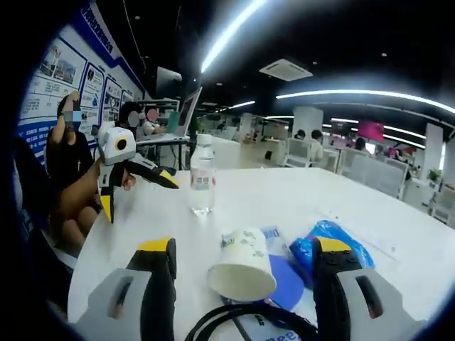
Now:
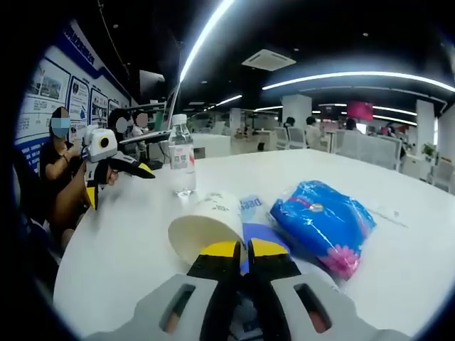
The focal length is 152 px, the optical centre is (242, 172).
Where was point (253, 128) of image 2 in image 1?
[262, 135]
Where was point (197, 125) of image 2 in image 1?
[208, 126]
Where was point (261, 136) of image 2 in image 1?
[269, 143]
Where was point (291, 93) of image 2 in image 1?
[304, 105]
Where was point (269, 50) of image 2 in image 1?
[287, 61]
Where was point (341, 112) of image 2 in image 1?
[351, 128]
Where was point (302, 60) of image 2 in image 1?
[319, 73]
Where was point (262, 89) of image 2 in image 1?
[276, 97]
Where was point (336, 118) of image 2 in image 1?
[346, 134]
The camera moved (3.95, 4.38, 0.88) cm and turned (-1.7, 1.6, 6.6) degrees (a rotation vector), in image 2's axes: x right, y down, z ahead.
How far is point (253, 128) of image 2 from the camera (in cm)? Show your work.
In image 1: (262, 135)
Lens distortion: small
Corrected for the turn = (262, 135) rotated by (1.7, -1.6, -6.6) degrees = (253, 128)
Shift in x = 253 - 253 = 0 px, too small to triangulate
Estimated depth ≈ 514.0 cm
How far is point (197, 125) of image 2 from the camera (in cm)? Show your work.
In image 1: (208, 126)
Lens distortion: small
Corrected for the turn = (208, 126) rotated by (1.7, -1.6, -6.6) degrees = (198, 125)
Shift in x = 198 - 197 = 1 px, too small to triangulate
Estimated depth ≈ 505.8 cm
